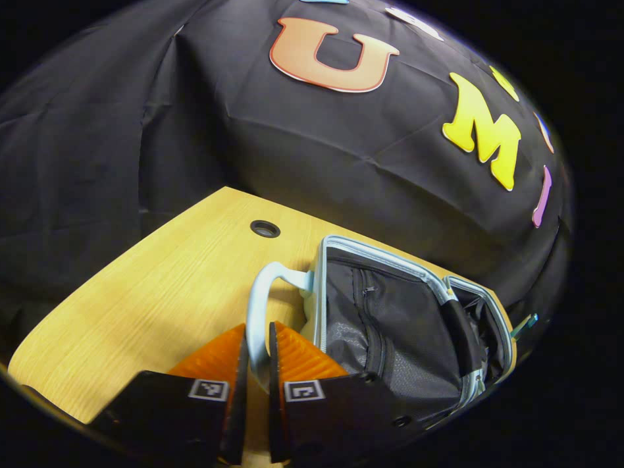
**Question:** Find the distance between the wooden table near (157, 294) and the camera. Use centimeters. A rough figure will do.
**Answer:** It's about 15 centimeters away.

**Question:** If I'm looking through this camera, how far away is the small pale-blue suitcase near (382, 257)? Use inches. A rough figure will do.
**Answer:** I'd estimate 12 inches.

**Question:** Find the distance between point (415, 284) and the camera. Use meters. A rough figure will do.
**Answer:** About 0.28 meters from the camera.

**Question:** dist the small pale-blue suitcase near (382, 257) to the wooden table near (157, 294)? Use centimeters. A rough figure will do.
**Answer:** Roughly 29 centimeters in a straight line.

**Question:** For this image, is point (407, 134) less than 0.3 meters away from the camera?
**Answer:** No

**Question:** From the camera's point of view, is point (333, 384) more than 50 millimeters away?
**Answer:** Yes

